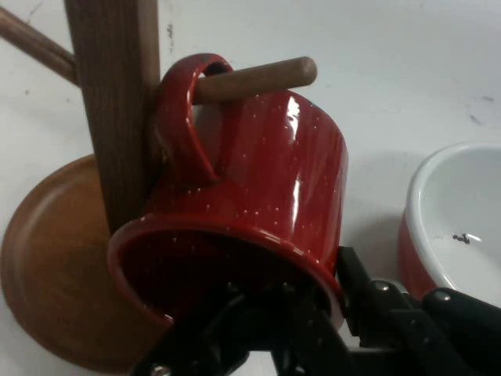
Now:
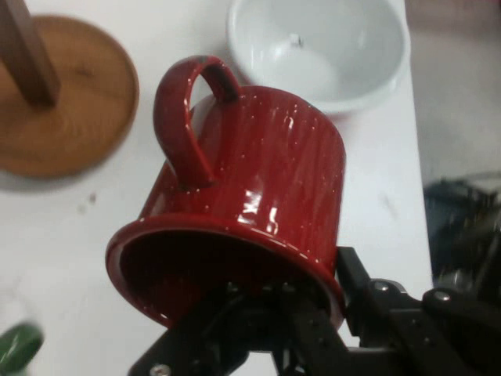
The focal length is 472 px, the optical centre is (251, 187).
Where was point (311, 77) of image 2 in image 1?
[482, 287]
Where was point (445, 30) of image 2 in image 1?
out of view
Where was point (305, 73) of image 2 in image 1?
[475, 280]
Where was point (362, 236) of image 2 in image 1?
out of view
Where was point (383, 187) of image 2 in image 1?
out of view
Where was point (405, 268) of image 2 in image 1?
out of view
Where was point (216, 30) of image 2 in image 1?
[360, 203]
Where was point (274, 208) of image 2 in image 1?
moved
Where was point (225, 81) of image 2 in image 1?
moved
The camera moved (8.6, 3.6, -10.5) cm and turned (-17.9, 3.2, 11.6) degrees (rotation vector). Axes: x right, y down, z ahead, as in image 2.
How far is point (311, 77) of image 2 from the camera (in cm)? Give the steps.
Match in image 1: (482, 287)
Lens distortion: small
With the camera's turn undone = (482, 287) rotated by (17.9, -3.2, -11.6) degrees = (450, 94)
Parallax in x = 450 - 311 = 139 px
Pixels from centre = 450 - 251 = 199 px
Depth = (focal length · move right - pixels from centre · move ahead) / parallax = (472 · 8.6 - 199 · (-10.5)) / 139 = (4059.2 - (-2089.5)) / 139 = 6148.7 / 139 = 44.2 cm
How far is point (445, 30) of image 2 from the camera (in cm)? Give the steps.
Match in image 1: out of view, so can't triangulate
Estimated depth ≈ 145.4 cm
